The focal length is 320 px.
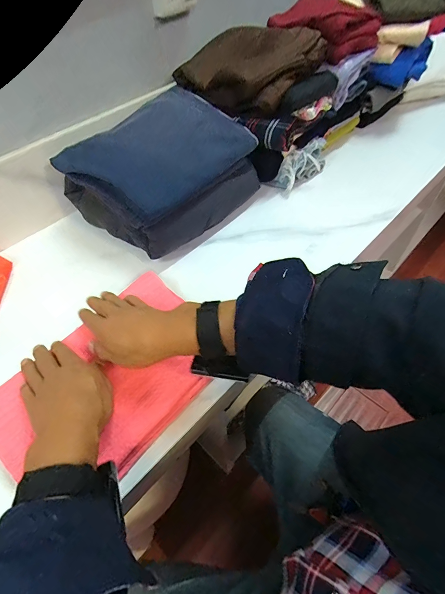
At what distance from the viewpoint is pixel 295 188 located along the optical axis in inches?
26.51

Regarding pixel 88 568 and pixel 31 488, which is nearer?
pixel 88 568

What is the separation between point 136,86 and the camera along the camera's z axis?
2.164 ft

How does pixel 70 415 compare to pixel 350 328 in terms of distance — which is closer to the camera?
pixel 350 328

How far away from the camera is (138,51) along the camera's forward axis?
626 millimetres

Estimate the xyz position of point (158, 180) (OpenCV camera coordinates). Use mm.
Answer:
(-106, -192, 530)

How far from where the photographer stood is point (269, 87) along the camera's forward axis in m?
0.56

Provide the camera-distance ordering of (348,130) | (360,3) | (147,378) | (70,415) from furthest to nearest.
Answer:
(348,130)
(360,3)
(147,378)
(70,415)

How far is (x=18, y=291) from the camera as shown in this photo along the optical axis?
1.777ft

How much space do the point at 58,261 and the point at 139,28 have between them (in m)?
0.46

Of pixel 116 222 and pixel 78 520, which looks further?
pixel 116 222

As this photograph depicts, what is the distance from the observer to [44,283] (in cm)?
55.6

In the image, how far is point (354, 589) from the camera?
0.27m

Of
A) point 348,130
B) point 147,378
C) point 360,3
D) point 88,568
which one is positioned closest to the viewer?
point 88,568

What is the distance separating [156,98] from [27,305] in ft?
1.50

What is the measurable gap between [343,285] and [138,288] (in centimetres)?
30.6

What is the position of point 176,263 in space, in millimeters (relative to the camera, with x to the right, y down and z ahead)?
(-81, -59, 568)

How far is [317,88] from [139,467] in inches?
27.58

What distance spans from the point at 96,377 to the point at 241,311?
0.18 m

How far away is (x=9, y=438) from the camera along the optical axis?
1.254 ft

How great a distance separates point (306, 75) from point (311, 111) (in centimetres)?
5.7

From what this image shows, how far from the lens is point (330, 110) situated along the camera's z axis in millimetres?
656

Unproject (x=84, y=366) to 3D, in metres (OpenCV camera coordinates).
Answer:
(-0.158, 0.080, 0.367)
